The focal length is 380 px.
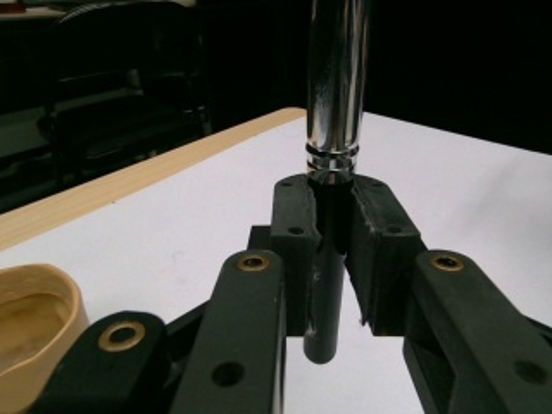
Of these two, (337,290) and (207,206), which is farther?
(207,206)

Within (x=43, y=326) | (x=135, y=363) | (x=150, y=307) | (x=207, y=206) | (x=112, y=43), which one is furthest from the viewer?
(x=112, y=43)

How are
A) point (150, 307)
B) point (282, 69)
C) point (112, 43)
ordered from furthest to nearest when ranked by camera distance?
point (282, 69) > point (112, 43) > point (150, 307)

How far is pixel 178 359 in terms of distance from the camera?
0.227 feet

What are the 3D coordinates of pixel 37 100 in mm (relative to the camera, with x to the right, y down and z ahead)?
(-1024, -457, 1681)

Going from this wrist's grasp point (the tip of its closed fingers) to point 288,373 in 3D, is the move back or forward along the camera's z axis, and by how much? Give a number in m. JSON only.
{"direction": "forward", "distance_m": 0.104}

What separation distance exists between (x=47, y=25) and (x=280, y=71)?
2.341ft

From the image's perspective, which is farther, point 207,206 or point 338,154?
point 207,206

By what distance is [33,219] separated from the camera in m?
0.394

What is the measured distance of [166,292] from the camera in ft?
0.897

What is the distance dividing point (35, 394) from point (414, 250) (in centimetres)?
15.0

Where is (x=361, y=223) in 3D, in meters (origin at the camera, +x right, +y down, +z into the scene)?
(0.020, 0.004, 0.088)

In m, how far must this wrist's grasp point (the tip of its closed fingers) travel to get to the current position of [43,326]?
0.170

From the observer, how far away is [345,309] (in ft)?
0.828

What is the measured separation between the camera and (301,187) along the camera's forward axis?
0.326ft

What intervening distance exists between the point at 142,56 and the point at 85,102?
0.576 m

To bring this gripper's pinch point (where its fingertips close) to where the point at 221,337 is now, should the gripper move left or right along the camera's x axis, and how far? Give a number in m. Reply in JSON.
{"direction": "left", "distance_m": 0.026}

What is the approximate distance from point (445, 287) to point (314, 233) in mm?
28

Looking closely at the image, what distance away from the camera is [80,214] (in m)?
0.397

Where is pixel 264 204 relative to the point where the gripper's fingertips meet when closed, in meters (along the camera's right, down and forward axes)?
(-0.028, -0.005, 0.257)

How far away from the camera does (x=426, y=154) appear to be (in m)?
0.456

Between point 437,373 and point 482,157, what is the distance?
44.6cm

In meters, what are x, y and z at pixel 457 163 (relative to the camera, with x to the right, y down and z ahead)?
(0.218, -0.053, 0.433)

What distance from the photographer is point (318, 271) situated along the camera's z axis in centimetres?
10.4

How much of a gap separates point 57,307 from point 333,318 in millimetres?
145

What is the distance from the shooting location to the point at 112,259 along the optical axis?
0.305m
